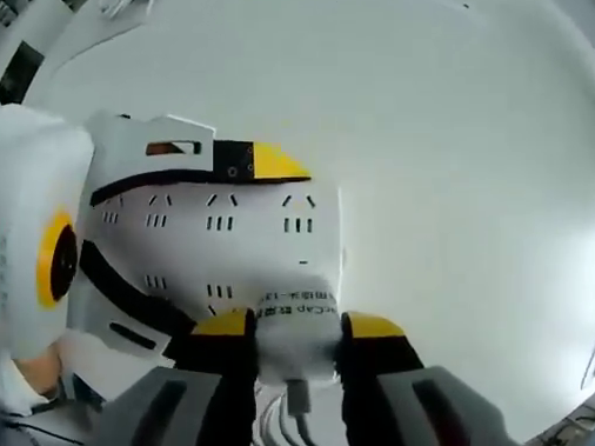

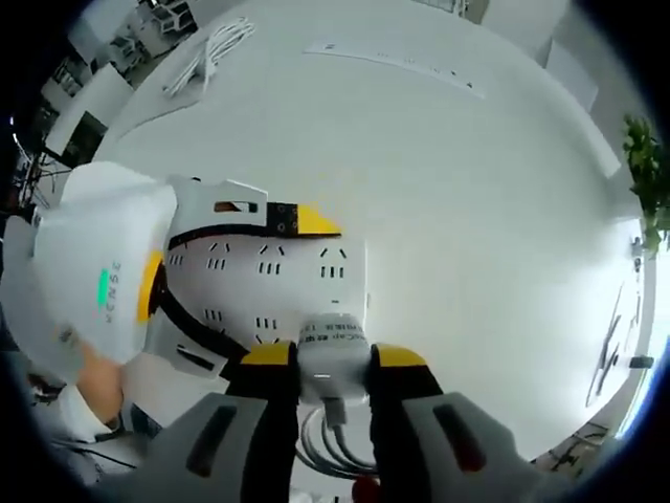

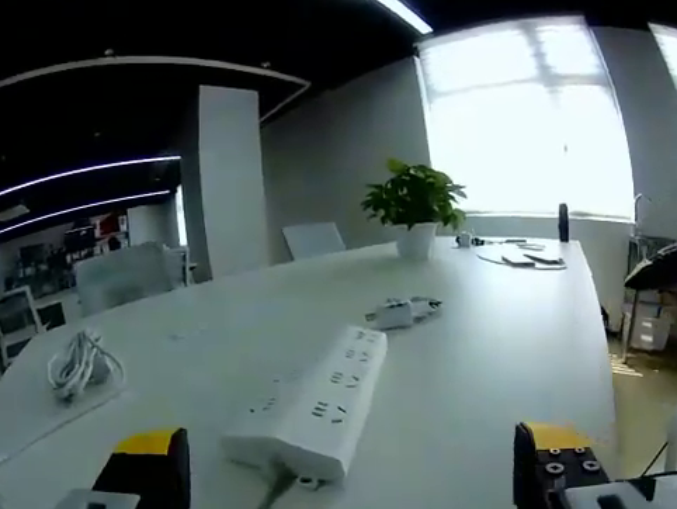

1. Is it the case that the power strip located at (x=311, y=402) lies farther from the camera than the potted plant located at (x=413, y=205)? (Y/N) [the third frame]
N
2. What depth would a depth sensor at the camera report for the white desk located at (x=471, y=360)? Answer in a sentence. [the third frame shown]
From where the picture was taken, the white desk located at (x=471, y=360) is about 27.9 cm away.
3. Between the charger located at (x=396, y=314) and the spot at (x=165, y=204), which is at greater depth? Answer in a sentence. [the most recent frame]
Of the pair the charger located at (x=396, y=314) and the spot at (x=165, y=204), the one farther out is the spot at (x=165, y=204).
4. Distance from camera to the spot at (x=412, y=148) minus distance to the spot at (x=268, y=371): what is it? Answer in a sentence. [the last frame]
From the viewpoint, the spot at (x=412, y=148) is farther than the spot at (x=268, y=371) by approximately 220.9 cm.
